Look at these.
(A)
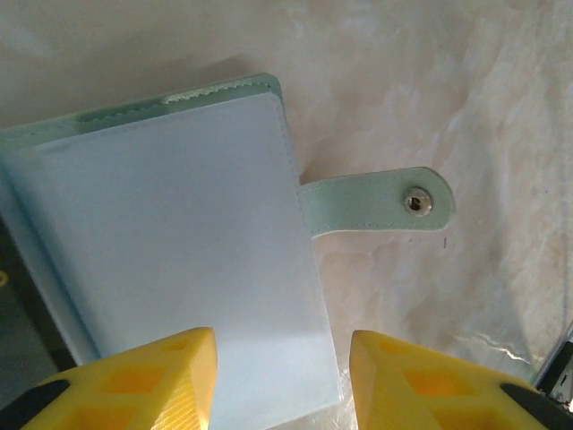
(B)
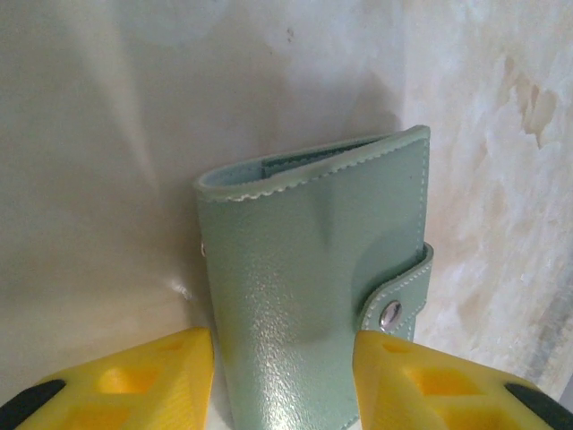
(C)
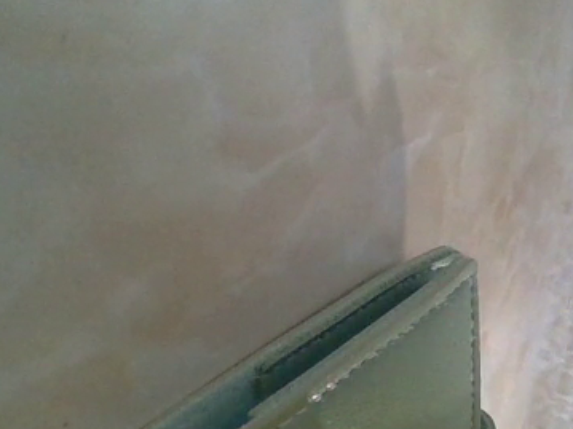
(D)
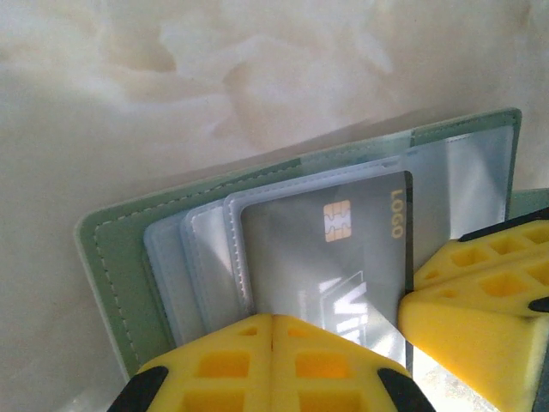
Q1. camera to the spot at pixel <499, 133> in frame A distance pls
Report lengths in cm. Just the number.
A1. 21.8

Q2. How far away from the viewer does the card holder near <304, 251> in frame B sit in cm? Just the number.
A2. 8.3

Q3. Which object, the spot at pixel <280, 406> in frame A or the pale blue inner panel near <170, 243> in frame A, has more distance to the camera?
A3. spot at pixel <280, 406> in frame A

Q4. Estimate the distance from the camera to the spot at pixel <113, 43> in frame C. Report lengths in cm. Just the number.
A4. 6.6

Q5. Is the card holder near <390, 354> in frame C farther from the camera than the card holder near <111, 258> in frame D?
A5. Yes

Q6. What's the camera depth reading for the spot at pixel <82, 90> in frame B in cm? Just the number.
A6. 6.5

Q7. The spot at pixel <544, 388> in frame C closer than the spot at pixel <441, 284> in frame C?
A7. No

